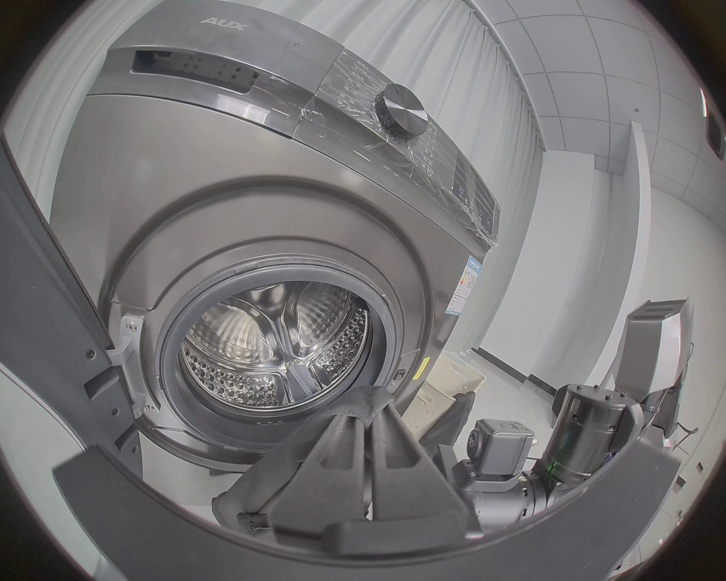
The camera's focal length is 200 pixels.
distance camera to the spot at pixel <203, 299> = 14.3 cm
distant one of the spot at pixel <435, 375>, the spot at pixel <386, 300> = the spot at pixel <435, 375>
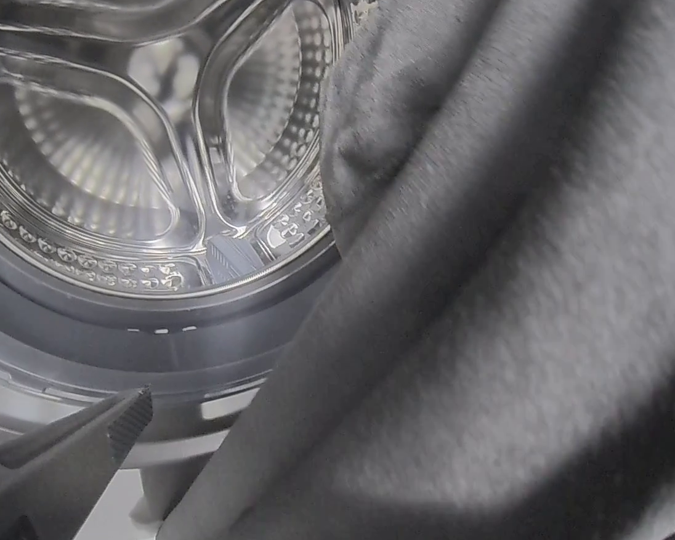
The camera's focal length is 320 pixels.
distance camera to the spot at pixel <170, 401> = 17.0 cm
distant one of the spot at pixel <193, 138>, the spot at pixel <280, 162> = the spot at pixel <280, 162>
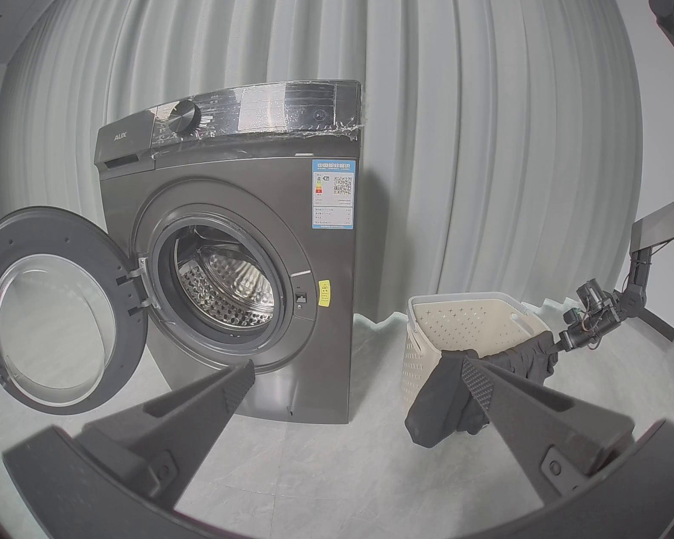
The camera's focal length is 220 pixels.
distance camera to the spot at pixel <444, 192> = 83.0 cm
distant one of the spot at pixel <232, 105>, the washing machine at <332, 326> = the washing machine at <332, 326>
